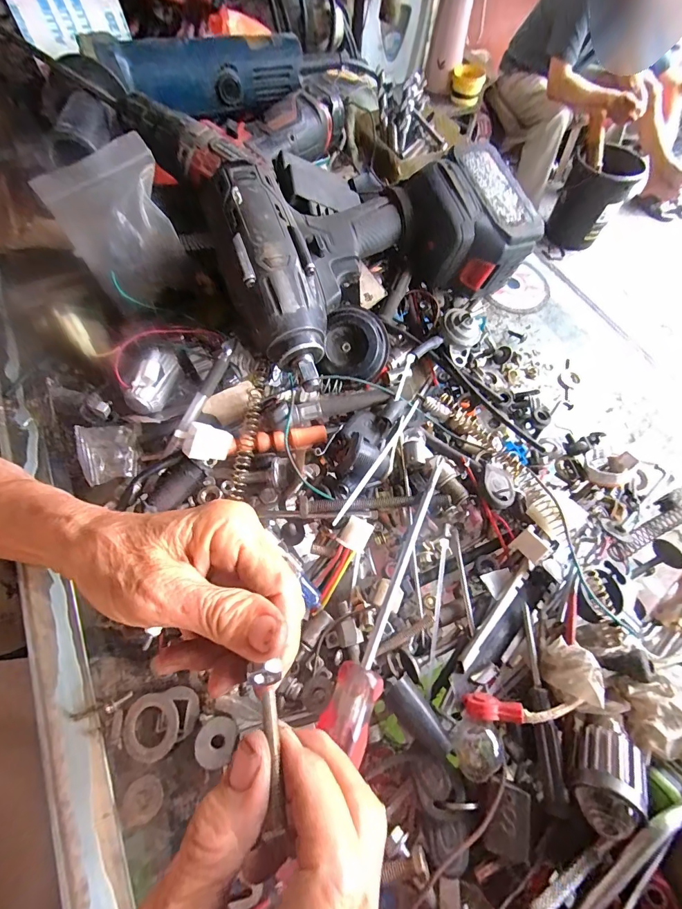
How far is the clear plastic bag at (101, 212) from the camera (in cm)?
31.7
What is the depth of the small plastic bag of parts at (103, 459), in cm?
29.0
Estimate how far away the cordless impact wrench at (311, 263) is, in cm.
33.0
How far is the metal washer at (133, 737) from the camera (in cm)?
22.1
